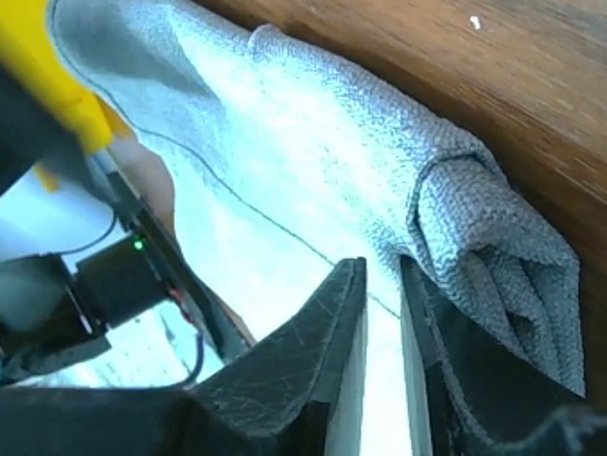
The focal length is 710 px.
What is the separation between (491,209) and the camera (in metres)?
0.102

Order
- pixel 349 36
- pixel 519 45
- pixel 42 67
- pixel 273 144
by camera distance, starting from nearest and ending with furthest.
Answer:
pixel 519 45 → pixel 349 36 → pixel 273 144 → pixel 42 67

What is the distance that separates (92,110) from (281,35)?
41.2 centimetres

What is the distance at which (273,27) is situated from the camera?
6.34 inches

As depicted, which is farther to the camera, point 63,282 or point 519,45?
point 63,282

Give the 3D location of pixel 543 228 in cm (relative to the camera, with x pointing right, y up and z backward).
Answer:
(3.6, 0.0, -10.2)

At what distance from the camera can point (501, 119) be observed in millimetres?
103

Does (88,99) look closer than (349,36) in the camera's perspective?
No

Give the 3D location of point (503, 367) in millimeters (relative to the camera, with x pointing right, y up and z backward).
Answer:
(24, -17, -85)

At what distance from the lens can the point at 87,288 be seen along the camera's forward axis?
1.879 ft

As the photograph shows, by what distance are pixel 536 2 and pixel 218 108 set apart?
132 millimetres

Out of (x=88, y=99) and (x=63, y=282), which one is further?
(x=63, y=282)

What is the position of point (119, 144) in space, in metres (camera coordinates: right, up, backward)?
(-0.141, 0.065, -0.564)

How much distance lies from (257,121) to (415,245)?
0.073 meters

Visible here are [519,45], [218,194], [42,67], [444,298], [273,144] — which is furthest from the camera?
[42,67]

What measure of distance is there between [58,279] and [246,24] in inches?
16.93

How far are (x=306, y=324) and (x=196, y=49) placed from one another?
0.338ft

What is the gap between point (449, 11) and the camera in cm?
10.1

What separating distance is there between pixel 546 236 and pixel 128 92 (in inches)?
7.59

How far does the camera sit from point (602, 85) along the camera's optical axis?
0.266 ft

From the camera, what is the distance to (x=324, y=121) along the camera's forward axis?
138 millimetres

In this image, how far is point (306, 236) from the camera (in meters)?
0.199

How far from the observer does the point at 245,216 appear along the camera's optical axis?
24.0cm
